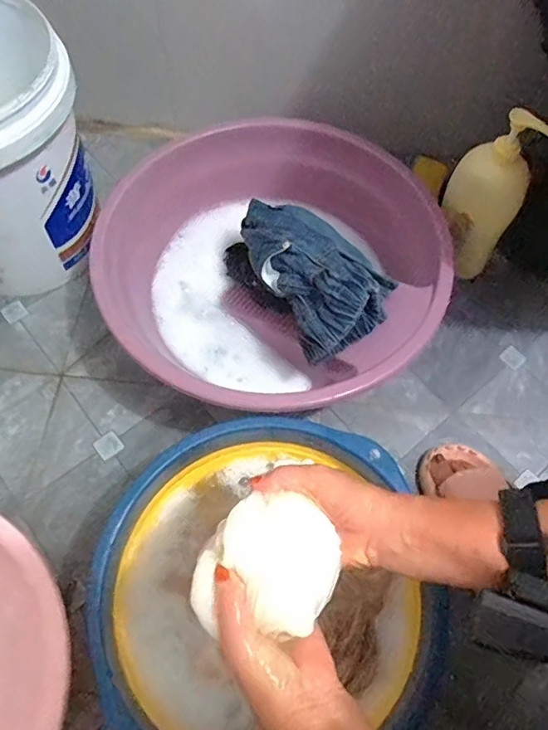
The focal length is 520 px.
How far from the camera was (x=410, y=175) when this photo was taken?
0.797m

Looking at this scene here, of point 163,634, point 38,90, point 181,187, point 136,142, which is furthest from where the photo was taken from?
point 136,142

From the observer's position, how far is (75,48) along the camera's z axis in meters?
0.998

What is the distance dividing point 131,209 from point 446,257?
46.2 cm

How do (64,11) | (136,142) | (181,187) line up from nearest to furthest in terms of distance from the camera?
1. (181,187)
2. (64,11)
3. (136,142)

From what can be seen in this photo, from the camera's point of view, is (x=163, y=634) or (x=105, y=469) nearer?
(x=163, y=634)

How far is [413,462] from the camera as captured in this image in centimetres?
76.3

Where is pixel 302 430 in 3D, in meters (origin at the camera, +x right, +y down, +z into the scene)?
(0.034, 0.077, 0.615)

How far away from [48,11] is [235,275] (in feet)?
2.001

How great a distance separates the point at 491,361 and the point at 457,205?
0.256m

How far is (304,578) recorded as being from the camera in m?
0.386

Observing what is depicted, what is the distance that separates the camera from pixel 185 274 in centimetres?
84.5

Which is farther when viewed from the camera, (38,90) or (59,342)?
(59,342)

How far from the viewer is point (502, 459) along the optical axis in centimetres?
77.6

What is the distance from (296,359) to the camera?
762 mm

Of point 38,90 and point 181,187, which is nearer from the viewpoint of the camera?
point 38,90

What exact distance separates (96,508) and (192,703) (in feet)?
0.913

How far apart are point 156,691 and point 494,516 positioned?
1.271 ft

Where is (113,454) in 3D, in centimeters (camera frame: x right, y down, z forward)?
(-23.1, 12.8, 75.0)

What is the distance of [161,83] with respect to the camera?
3.437 feet

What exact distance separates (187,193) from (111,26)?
395mm

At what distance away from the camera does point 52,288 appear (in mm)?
888

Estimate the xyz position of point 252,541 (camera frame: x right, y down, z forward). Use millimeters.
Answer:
(-16, 134, 395)
